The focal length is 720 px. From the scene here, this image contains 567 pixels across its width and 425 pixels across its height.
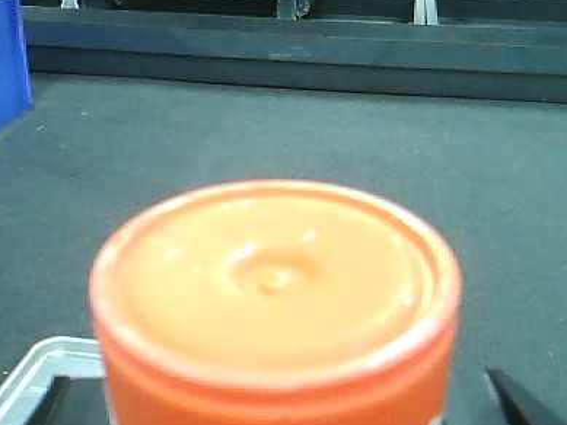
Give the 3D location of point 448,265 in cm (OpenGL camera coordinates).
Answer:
(2.0, -0.6, -8.8)

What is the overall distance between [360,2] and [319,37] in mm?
816

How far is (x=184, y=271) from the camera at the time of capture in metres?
0.087

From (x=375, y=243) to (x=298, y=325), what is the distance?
19mm

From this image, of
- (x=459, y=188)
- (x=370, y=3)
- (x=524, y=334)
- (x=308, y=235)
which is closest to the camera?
(x=308, y=235)

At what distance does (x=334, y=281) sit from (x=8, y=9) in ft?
3.034

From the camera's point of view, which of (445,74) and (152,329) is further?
(445,74)

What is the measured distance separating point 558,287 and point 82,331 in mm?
388

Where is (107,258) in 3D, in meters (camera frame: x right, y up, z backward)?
(-0.022, -0.006, -0.091)

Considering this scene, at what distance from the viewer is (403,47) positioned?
3.454ft

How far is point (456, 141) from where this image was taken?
0.908m

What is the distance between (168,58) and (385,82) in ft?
1.103

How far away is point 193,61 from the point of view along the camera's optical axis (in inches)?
44.02

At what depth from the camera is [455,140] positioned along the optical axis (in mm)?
913

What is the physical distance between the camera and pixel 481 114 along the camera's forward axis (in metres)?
1.001

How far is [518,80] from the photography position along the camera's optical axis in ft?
3.425

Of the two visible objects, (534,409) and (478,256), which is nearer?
(534,409)

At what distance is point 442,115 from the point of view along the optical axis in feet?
3.263

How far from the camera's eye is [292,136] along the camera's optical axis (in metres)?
0.922

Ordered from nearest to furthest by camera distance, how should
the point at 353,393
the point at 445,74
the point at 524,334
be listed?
the point at 353,393, the point at 524,334, the point at 445,74

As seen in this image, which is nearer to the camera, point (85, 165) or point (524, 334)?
point (524, 334)

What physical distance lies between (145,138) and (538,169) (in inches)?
18.59

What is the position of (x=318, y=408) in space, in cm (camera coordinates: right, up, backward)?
(0.4, -2.0, -7.2)
